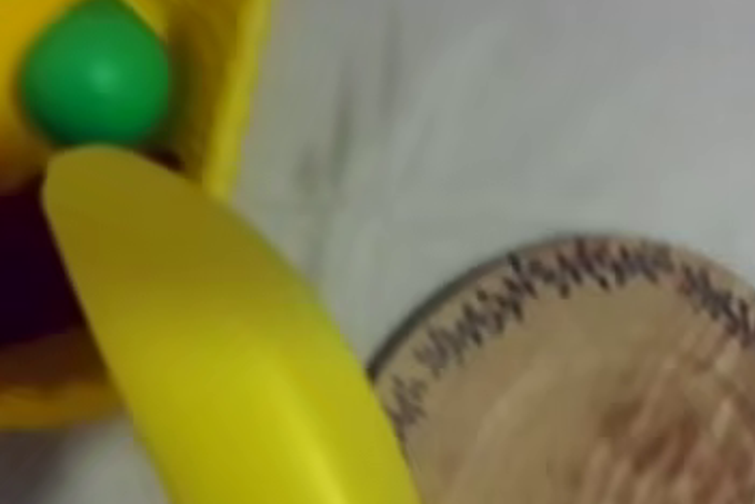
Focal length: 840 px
(1) How wide is the green fruit seen at (97, 61) from the gripper's point of view?
Solution: I'd estimate 2.5 inches.
(2) How far is the green fruit seen at (97, 61) from me, looking through this camera?
Solution: The depth is 12.8 inches.
